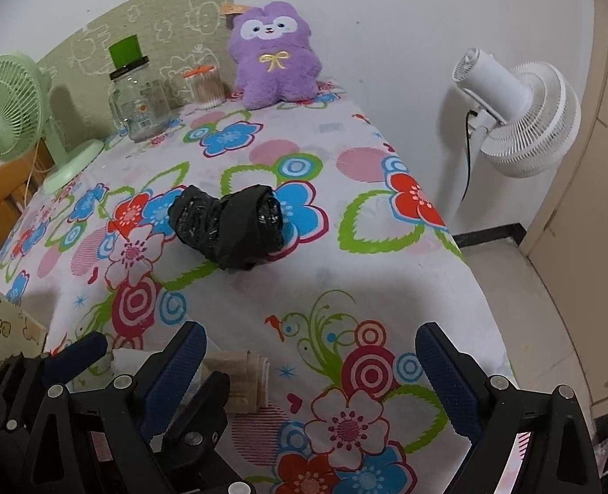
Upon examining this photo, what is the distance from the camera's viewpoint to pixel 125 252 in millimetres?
205

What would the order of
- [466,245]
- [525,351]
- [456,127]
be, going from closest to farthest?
[456,127] < [525,351] < [466,245]

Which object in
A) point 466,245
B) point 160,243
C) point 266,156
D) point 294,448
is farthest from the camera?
point 466,245

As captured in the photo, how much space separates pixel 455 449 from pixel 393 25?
64.4 cm

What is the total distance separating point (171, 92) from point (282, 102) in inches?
10.57

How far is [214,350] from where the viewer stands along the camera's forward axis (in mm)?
143

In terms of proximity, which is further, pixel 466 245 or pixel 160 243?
pixel 466 245

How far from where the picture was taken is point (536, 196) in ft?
2.707

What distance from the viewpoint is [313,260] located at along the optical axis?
0.177 meters

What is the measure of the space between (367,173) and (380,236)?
0.077 m

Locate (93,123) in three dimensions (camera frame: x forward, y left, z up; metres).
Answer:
(0.441, 0.495, 0.289)

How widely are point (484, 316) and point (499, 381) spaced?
85 millimetres

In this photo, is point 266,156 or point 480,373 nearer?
point 480,373

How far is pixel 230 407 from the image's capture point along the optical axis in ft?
0.369

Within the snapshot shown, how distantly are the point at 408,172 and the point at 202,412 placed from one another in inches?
9.48

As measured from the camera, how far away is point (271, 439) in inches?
4.27

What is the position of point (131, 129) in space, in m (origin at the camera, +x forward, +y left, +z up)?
(0.359, 0.291, 0.199)

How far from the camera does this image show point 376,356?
131 millimetres

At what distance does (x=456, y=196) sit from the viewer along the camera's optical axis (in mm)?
584

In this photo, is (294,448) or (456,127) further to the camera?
(456,127)

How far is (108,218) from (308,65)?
1.149 feet

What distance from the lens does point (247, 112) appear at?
1.229ft

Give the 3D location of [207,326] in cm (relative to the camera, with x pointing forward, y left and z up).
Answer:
(15.4, 6.0, -4.8)
